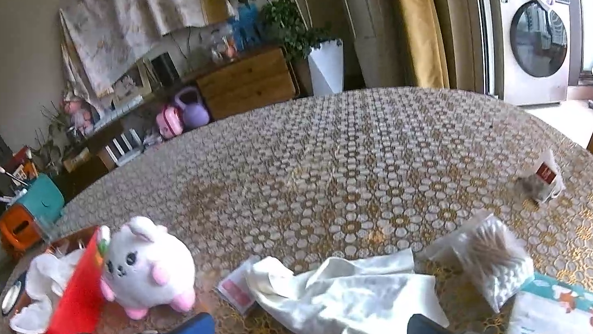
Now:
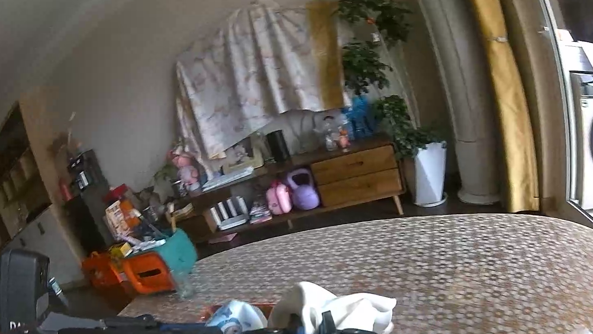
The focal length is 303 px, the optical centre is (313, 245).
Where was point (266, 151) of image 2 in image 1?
[153, 77]
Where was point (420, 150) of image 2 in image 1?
[313, 49]
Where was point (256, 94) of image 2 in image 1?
[138, 21]
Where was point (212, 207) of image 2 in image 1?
[106, 146]
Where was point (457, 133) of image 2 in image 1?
[355, 30]
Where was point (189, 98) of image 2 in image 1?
[73, 41]
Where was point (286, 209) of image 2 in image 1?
[178, 131]
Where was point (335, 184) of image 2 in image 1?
[223, 96]
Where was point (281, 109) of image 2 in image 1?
[163, 31]
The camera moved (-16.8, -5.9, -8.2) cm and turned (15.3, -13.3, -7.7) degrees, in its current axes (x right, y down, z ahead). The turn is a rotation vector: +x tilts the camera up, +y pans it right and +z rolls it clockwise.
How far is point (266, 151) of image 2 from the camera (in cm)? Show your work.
Same point in image 1: (153, 77)
Lens distortion: too large to triangulate
Depth: about 203.0 cm
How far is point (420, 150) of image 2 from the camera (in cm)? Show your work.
Same point in image 1: (313, 49)
Lens distortion: too large to triangulate
Depth: about 156.9 cm
